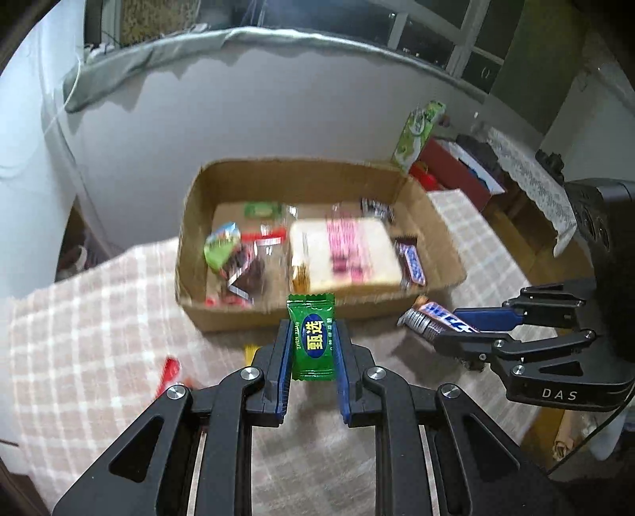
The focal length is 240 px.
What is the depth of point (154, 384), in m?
0.160
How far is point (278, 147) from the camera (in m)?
0.657
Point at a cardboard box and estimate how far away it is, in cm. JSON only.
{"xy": [289, 181], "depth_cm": 27.5}
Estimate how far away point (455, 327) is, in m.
0.145
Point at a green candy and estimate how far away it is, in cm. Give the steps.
Position in the image: (312, 312)
Endpoints: (310, 294), (310, 380)
Size in the image = 380 − 294 = 86 px
Physical size ≈ 4.6 cm
Depth = focal length × physical size ÷ size in the image = 240 × 4.6 ÷ 86 = 12.8 cm
